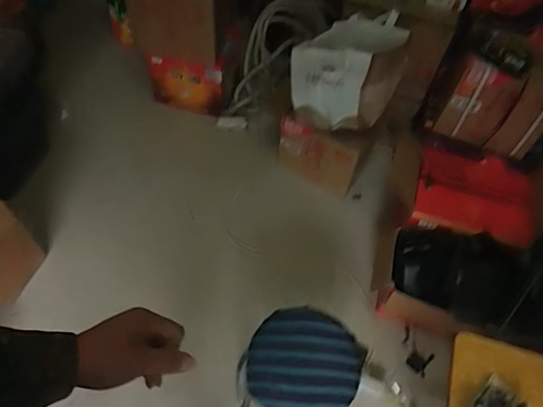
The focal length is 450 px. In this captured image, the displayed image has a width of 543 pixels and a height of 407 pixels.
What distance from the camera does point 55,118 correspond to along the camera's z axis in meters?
1.771

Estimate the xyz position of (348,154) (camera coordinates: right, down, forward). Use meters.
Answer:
(0.274, -0.172, 1.601)

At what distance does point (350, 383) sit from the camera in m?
1.099

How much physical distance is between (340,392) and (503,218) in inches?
30.05

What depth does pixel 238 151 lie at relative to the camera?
73.87 inches

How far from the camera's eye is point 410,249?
1.453 meters

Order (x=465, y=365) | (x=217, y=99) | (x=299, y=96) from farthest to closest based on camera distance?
1. (x=217, y=99)
2. (x=299, y=96)
3. (x=465, y=365)

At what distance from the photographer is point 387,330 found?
149.7 cm

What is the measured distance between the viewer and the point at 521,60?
1295 millimetres

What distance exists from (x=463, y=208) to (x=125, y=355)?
1.241 m

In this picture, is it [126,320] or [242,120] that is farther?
[242,120]

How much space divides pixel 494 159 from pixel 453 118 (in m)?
0.206

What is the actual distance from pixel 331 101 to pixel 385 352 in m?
0.844

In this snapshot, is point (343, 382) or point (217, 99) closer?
point (343, 382)

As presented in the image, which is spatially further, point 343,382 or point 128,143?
point 128,143

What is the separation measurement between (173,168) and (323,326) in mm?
1004

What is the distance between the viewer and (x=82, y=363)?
42.8 centimetres

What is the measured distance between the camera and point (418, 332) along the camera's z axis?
1.472 m

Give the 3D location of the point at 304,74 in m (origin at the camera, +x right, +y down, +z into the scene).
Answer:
(0.104, -0.411, 1.440)

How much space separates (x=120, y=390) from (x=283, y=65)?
1.417 metres

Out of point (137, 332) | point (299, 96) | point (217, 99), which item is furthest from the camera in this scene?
point (217, 99)

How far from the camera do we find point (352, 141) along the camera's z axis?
5.128ft

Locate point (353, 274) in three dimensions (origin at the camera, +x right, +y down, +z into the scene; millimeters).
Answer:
(279, 242, 1531)
